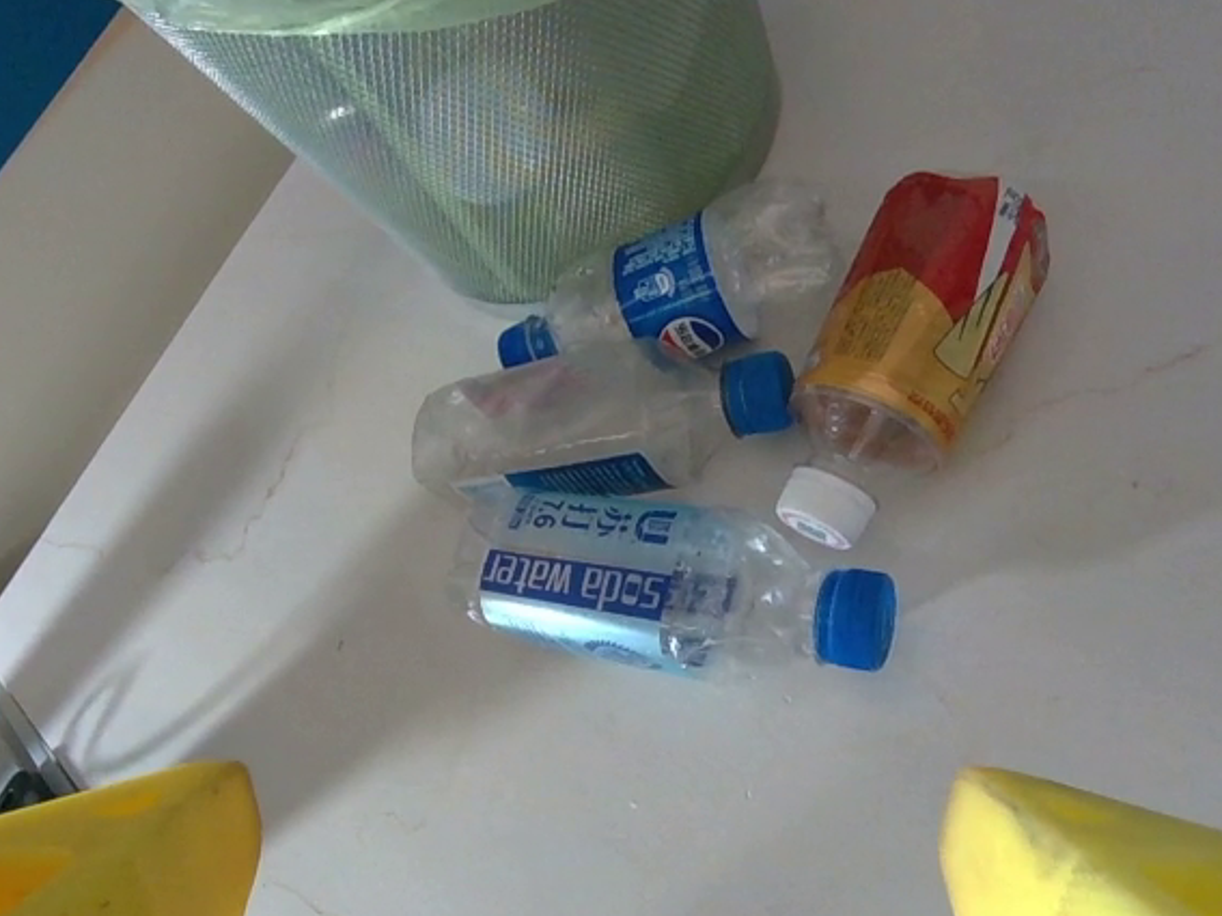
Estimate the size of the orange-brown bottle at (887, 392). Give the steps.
Real span: about 13.5 cm
Endpoints: (815, 538), (995, 177)
Span in pixels = sqrt((995 - 815)^2 + (538 - 177)^2) = 403 px
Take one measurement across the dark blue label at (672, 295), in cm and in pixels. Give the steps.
Real span: about 5.3 cm
Endpoints: (650, 236), (696, 357)
Span in pixels = sqrt((696 - 650)^2 + (357 - 236)^2) = 129 px
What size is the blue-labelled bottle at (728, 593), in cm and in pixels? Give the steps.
Real span: about 15.8 cm
Endpoints: (457, 561), (894, 614)
Span in pixels = sqrt((894 - 457)^2 + (614 - 561)^2) = 440 px
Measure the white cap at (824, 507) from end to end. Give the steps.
Real span: about 3.0 cm
Endpoints: (784, 487), (865, 528)
Span in pixels = sqrt((865 - 784)^2 + (528 - 487)^2) = 91 px
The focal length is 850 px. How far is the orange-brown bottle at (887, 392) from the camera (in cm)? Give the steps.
Distance from the camera = focal length * real span / span in pixels = 850 * 13.5 / 403 = 28.5 cm
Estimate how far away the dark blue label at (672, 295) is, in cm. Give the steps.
Distance from the camera = focal length * real span / span in pixels = 850 * 5.3 / 129 = 34.9 cm
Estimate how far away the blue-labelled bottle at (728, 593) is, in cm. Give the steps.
Distance from the camera = focal length * real span / span in pixels = 850 * 15.8 / 440 = 30.5 cm
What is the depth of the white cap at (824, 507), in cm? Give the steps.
Distance from the camera = focal length * real span / span in pixels = 850 * 3.0 / 91 = 28.0 cm
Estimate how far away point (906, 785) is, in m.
0.274
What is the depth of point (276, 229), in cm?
60.9
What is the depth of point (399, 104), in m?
0.308
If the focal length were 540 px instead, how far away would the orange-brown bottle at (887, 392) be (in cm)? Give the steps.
Distance from the camera = focal length * real span / span in pixels = 540 * 13.5 / 403 = 18.1 cm
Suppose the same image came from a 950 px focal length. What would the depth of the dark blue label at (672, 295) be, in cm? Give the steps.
Distance from the camera = focal length * real span / span in pixels = 950 * 5.3 / 129 = 39.0 cm
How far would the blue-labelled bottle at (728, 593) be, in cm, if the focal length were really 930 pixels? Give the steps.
Distance from the camera = focal length * real span / span in pixels = 930 * 15.8 / 440 = 33.4 cm
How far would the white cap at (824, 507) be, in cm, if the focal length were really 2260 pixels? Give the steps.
Distance from the camera = focal length * real span / span in pixels = 2260 * 3.0 / 91 = 74.5 cm
